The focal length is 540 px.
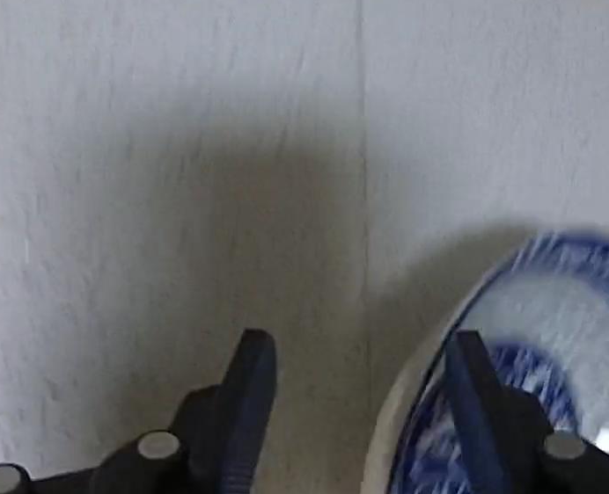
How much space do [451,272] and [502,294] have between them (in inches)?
1.03

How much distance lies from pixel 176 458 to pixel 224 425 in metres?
0.01

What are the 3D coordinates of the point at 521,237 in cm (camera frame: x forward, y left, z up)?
(22.0, -9.3, 0.3)

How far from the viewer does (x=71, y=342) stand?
142 mm

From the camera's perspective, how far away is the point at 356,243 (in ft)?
0.60

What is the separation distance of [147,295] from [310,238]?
56 mm

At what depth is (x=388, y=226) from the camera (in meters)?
0.19

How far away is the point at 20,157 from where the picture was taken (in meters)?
0.14

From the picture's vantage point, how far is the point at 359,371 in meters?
0.18

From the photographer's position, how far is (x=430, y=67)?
20.7 cm

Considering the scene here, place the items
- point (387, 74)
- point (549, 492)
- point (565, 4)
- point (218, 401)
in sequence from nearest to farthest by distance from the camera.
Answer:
point (549, 492)
point (218, 401)
point (387, 74)
point (565, 4)

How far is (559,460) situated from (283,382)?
4.30 inches

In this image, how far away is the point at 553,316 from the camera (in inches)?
7.52

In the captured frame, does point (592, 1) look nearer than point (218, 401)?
No

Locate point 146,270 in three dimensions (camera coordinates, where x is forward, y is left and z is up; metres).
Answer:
(0.153, 0.046, -0.007)

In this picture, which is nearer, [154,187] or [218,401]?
[218,401]

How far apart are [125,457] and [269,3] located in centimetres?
15.8

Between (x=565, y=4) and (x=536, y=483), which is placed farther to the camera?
(x=565, y=4)

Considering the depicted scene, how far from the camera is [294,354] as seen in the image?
0.17 m

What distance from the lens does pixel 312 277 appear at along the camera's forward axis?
0.18m

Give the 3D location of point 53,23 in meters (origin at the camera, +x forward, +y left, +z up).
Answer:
(0.145, 0.080, 0.067)

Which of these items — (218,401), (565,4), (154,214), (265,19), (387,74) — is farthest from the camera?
(565,4)
